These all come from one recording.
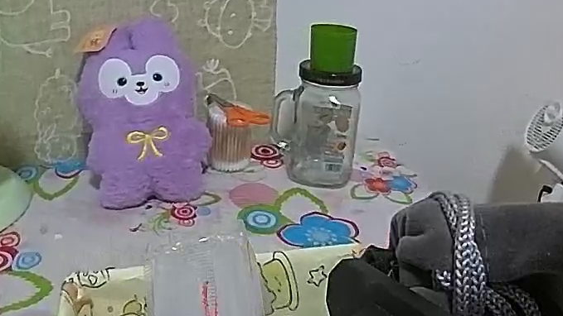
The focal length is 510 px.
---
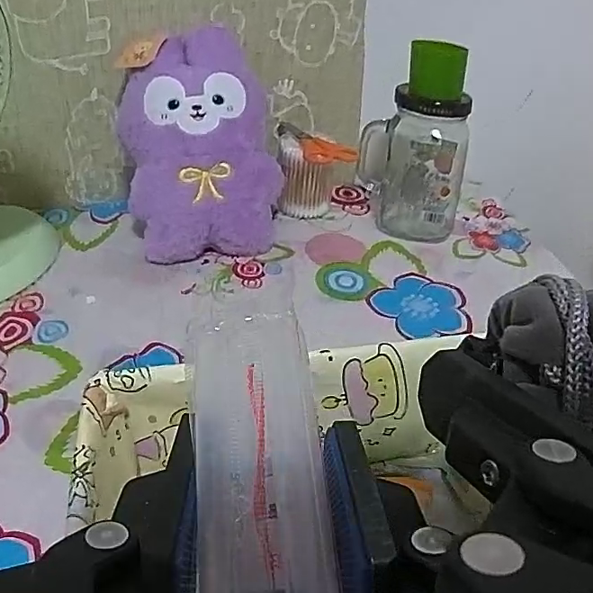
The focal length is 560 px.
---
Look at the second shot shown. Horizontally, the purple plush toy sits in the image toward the left.
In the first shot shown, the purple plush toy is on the left.
